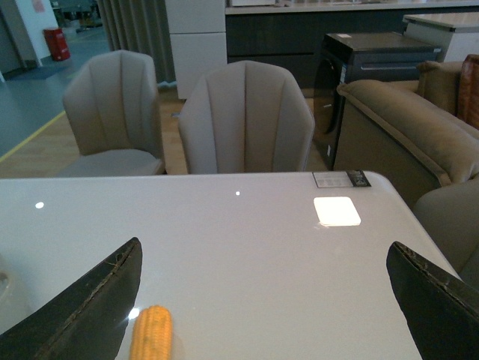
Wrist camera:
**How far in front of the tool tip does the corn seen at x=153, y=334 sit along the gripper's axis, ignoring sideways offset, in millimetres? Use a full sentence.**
The axial distance from the jaws to the corn seen at x=153, y=334 is 138 mm.

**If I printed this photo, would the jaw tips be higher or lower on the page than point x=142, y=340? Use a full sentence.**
The jaw tips are higher in the photo.

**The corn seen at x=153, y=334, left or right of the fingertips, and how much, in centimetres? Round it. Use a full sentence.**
The horizontal offset in the image from the tool tip to the corn seen at x=153, y=334 is 11 cm left.

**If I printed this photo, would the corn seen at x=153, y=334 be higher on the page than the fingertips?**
No.

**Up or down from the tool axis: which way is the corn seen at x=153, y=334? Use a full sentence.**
For pointing at the corn seen at x=153, y=334, the required vertical shift in the gripper frame is down.

